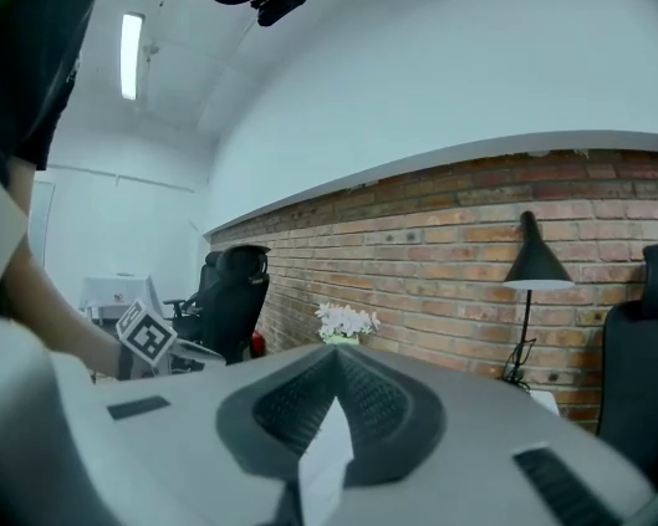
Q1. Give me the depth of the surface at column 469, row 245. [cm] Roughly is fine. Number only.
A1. 50

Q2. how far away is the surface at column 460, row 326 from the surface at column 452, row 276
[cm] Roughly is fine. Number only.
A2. 16

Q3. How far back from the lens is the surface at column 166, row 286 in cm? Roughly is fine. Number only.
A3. 242

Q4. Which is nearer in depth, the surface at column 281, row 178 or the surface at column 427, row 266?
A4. surface at column 427, row 266

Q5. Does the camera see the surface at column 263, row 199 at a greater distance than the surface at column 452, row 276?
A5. yes

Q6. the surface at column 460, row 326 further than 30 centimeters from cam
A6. yes

